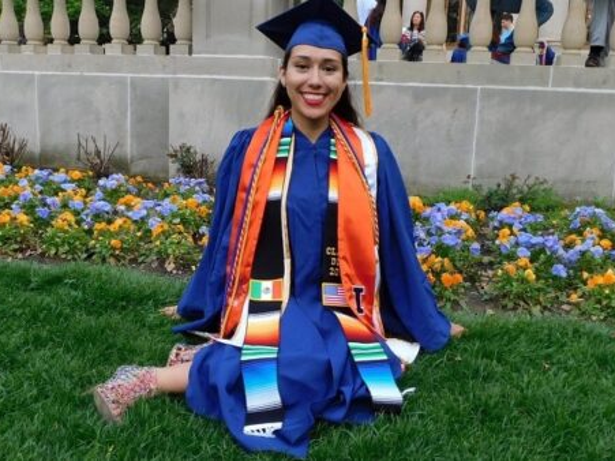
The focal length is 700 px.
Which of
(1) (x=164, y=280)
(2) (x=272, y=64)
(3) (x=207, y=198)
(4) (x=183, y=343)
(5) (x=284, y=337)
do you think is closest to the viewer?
(5) (x=284, y=337)

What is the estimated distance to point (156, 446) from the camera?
2415mm

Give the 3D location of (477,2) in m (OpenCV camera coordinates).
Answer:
(1.42, -1.90, 5.86)

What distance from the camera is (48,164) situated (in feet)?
23.9

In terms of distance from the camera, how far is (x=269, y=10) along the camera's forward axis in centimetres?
595

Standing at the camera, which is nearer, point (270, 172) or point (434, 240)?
point (270, 172)

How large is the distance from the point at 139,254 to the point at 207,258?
1.59 meters

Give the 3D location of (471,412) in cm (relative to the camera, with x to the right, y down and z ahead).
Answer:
(62, 69, 268)

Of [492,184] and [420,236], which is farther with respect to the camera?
[492,184]

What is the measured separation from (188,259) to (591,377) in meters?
2.46

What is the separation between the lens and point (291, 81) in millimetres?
2732

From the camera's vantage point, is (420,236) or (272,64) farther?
(272,64)

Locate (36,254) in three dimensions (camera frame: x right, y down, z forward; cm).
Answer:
(-178, 16, 462)

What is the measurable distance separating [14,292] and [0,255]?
3.32 feet

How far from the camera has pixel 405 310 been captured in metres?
3.07

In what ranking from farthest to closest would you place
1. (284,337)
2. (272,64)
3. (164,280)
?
1. (272,64)
2. (164,280)
3. (284,337)

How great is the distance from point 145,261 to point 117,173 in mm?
2229

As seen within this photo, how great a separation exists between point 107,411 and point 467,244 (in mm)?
2511

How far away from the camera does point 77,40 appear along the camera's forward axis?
1322 cm

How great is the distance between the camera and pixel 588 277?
12.9ft

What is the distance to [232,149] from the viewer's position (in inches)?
117

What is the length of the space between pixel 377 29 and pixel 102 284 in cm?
467

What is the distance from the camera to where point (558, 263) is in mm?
4100
